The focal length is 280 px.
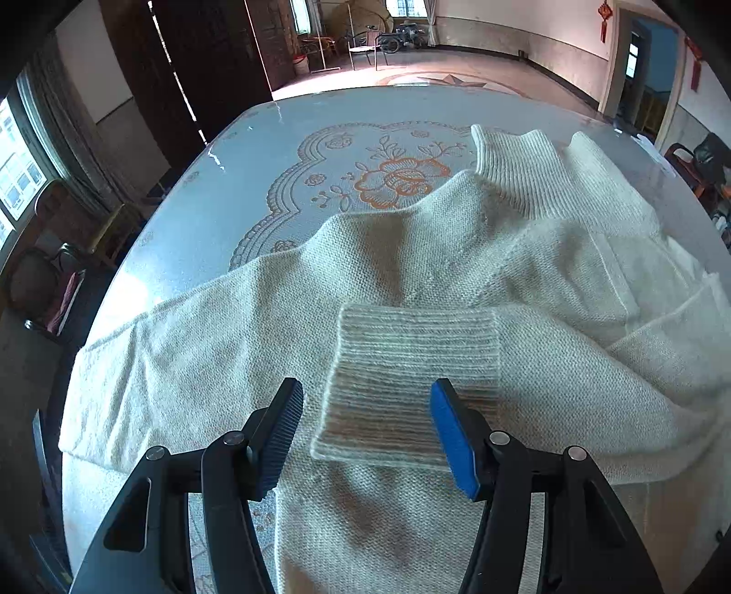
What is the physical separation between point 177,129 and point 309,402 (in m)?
3.072

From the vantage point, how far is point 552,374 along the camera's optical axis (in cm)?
11.4

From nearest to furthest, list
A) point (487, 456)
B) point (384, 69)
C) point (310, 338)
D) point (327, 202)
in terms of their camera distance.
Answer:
point (487, 456) → point (310, 338) → point (327, 202) → point (384, 69)

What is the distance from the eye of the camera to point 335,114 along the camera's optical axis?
35.0 centimetres

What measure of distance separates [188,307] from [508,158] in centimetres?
32.1

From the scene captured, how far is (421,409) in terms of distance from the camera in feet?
0.408

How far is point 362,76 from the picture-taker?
9.827ft

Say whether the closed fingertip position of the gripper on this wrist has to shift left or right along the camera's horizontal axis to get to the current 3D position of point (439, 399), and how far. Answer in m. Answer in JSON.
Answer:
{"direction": "right", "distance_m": 0.030}

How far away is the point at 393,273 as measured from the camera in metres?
0.173

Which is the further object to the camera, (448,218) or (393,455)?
(448,218)

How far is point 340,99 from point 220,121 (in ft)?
9.209

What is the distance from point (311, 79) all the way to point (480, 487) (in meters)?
4.884

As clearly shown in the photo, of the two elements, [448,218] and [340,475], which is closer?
[340,475]

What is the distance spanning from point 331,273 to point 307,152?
20.6cm

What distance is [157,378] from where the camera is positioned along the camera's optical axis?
0.543ft

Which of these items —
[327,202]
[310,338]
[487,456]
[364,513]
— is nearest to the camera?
[487,456]

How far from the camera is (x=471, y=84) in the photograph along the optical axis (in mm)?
2614

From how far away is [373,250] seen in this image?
0.587 ft

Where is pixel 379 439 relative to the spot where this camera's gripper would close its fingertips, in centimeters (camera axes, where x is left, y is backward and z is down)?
(-0.7, 1.2, 2.4)

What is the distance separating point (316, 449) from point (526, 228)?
198 mm

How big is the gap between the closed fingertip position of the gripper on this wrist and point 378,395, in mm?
9

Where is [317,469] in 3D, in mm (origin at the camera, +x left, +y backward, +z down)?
(24, -122, 79)

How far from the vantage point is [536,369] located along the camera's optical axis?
11.8 cm

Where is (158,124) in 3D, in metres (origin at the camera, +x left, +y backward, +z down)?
(1.884, -1.591, -1.688)

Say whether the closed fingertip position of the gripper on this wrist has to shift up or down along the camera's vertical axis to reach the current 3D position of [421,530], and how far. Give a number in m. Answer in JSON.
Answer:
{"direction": "down", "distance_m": 0.067}

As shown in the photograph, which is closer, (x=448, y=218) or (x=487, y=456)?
(x=487, y=456)

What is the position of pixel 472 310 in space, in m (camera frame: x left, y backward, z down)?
(-0.056, -0.140, 0.001)
